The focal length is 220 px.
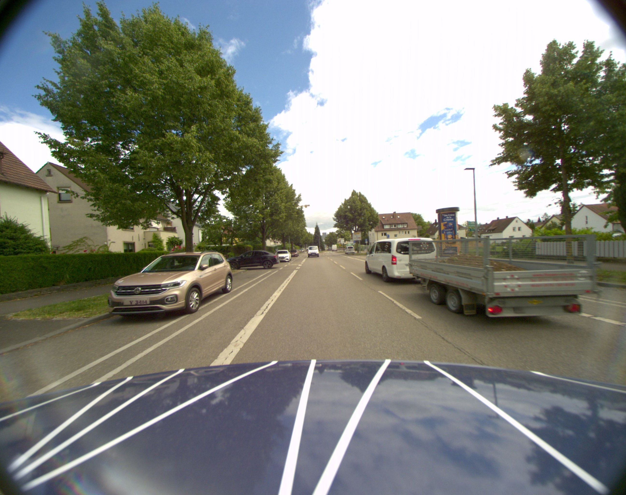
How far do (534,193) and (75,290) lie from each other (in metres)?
21.1

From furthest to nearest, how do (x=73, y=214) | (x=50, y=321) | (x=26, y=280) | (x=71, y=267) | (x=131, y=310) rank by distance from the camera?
(x=73, y=214) → (x=71, y=267) → (x=26, y=280) → (x=50, y=321) → (x=131, y=310)

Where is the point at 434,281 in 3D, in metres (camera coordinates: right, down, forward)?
(2.94, 0.78, 5.39)

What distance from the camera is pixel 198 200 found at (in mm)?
11854

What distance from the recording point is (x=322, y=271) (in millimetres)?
15388

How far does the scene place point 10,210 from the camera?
15.0 metres

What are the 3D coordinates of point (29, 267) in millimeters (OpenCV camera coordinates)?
(-10038, 636, 7760)

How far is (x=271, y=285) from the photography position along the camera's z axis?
10.2 m

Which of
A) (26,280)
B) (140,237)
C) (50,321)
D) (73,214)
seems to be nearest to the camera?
(50,321)

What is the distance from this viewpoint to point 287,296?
7.74 m

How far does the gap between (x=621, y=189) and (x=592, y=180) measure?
130 inches

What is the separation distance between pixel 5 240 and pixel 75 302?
30.2 ft

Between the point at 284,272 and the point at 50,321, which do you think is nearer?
the point at 50,321

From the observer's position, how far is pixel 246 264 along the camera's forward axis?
57.7ft

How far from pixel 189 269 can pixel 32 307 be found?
446 cm

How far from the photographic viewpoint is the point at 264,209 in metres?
26.9

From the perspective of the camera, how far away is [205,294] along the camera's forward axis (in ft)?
20.6

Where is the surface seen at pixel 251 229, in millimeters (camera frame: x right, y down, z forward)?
(-7984, -2652, 28138)

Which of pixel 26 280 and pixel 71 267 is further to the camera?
pixel 71 267

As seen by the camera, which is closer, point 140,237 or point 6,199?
point 6,199

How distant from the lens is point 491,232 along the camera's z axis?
257ft

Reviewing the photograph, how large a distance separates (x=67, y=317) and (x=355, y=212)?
42.5 m

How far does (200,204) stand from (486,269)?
1396cm
